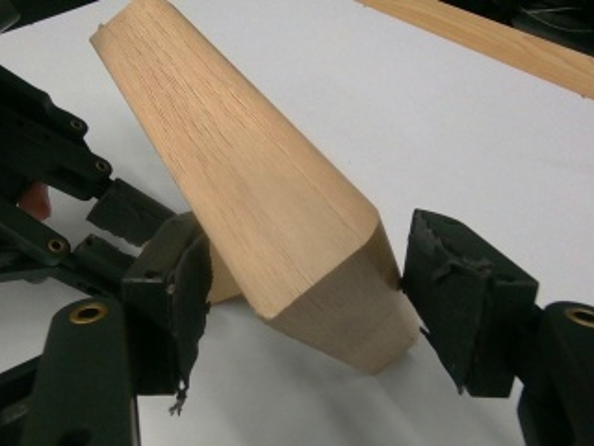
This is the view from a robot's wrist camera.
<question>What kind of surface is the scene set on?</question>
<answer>A plain white tabletop or sheet</answer>
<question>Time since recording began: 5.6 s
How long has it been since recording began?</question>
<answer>5.6 s</answer>
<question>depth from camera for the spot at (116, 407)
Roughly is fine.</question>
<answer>about 5 centimeters</answer>
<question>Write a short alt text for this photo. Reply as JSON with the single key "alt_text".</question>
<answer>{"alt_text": "A pale wooden block between the dark jaws of a gripper, with another dark gripper at the left."}</answer>
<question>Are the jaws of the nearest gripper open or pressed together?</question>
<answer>The jaws are open, with a gap between them.</answer>
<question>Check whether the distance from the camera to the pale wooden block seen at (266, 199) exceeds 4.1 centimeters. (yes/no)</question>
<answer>yes</answer>
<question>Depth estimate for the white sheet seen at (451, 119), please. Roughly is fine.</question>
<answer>about 28 centimeters</answer>
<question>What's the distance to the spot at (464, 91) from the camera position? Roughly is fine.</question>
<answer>about 30 centimeters</answer>
